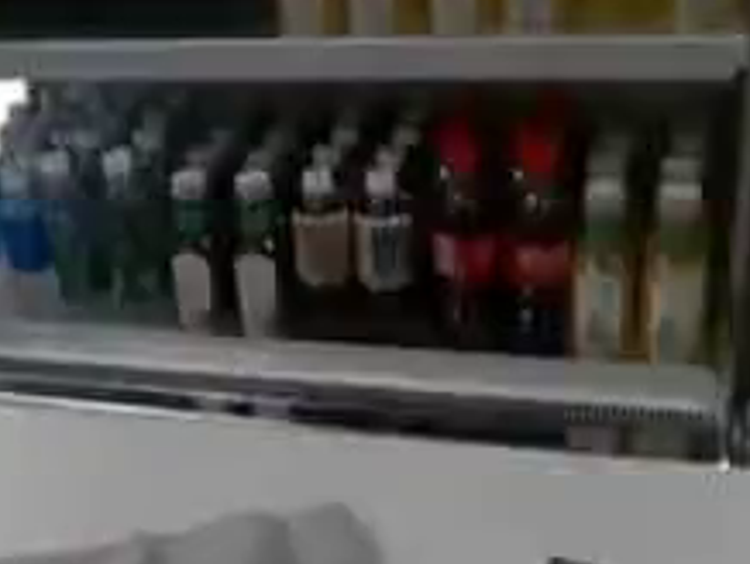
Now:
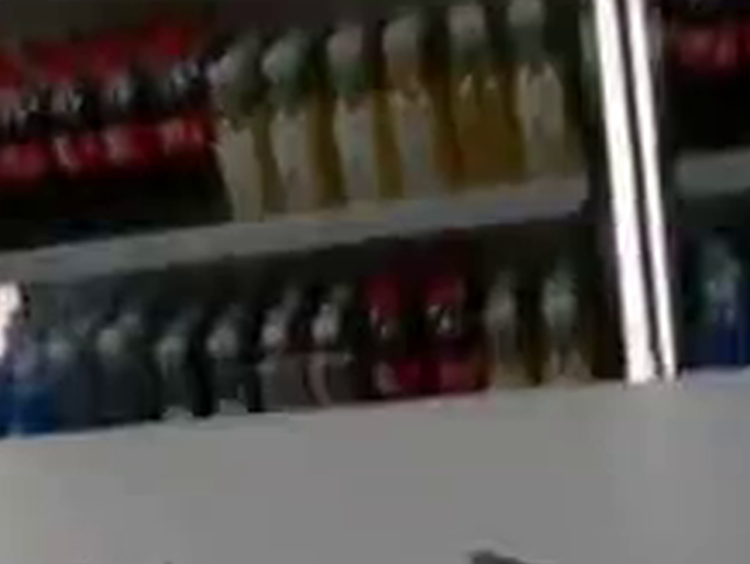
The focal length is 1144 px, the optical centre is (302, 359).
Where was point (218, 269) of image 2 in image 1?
[258, 93]
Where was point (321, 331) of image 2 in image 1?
[376, 187]
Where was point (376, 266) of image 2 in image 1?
[455, 107]
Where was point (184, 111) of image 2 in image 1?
out of view
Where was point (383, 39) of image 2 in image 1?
out of view
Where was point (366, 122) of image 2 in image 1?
out of view
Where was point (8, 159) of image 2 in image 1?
out of view
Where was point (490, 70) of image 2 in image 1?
out of view
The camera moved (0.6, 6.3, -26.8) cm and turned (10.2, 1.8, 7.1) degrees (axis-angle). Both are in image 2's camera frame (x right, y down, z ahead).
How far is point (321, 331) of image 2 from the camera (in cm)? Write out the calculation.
Match in image 1: (376, 187)
Lens distortion: small
Corrected for the turn = (376, 187) rotated by (-10.2, -1.8, -7.1) degrees = (330, 386)
Parallax in y = 386 - 331 = 55 px
Pixels from centre = 386 - 359 = 27 px
Depth = (focal length * move down - pixels from centre * move ahead) / parallax = (1144 * 6.3 - 27 * (-26.8)) / 55 = (7207.2 - (-723.6)) / 55 = 7930.8 / 55 = 144.2 cm
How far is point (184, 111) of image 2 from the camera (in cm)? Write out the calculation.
Match in image 1: out of view, so can't triangulate
Depth ≈ 138.6 cm
